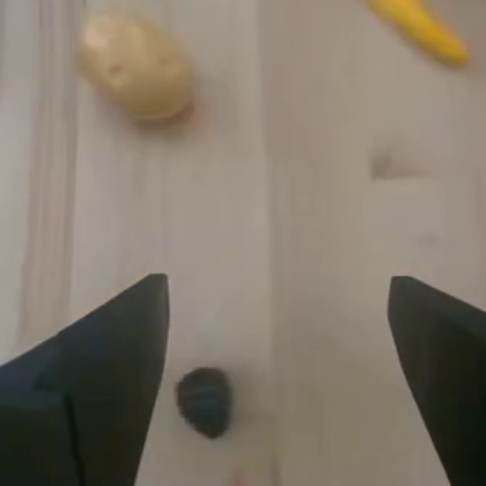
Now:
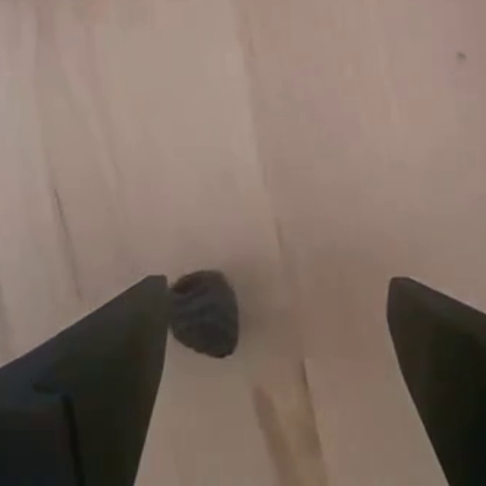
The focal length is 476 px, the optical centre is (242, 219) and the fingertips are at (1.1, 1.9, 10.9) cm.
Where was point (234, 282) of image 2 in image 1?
[231, 381]
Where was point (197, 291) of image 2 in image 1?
[202, 381]
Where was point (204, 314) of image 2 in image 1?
[205, 399]
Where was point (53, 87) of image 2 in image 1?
[135, 212]
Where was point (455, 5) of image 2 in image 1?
[430, 201]
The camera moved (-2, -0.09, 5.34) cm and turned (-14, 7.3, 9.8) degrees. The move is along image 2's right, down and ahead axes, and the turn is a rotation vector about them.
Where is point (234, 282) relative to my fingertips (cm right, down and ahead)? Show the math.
In image 1: (231, 381)
Lens distortion: small
Corrected for the turn = (231, 381) rotated by (14, -7.3, -9.8) degrees = (189, 265)
Shift in x = 189 - 234 = -45 px
Pixels from centre = 189 - 242 = -53 px
Depth = (focal length × move right - pixels from centre × move ahead) / shift = (476 × (-2) - (-53) × 5.34) / (-45) = (-952 - (-283.02)) / (-45) = -668.98 / (-45) = 14.9 cm
Right of the camera = (x - centre x) × depth / focal length = (234 - 242) × 14.9 / 476 = -0.3 cm
Down from the camera = (y - centre y) × depth / focal length = (282 - 219) × 14.9 / 476 = 2.0 cm
Offset = (right, down, depth) - fingertips = (-0.3, 2.0, 14.9) - (1.1, 1.9, 10.9) = (-1.4, 0.1, 4.0) cm
Between the fingers? no
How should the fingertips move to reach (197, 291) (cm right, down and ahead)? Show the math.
In image 1: (202, 381)
Lens distortion: small
Corrected for the turn = (202, 381) rotated by (14, -7.3, -9.8) degrees = (161, 270)
Shift in x = 161 - 197 = -36 px
Pixels from centre = 161 - 242 = -81 px
Depth = (focal length × move right - pixels from centre × move ahead) / shift = (476 × (-2) - (-81) × 5.34) / (-36) = (-952 - (-432.54)) / (-36) = -519.46 / (-36) = 14.4 cm
Right of the camera = (x - centre x) × depth / focal length = (197 - 242) × 14.4 / 476 = -1.4 cm
Down from the camera = (y - centre y) × depth / focal length = (291 - 219) × 14.4 / 476 = 2.2 cm
Offset = (right, down, depth) - fingertips = (-1.4, 2.2, 14.4) - (1.1, 1.9, 10.9) = (-2.5, 0.3, 3.5) cm
Between the fingers? no
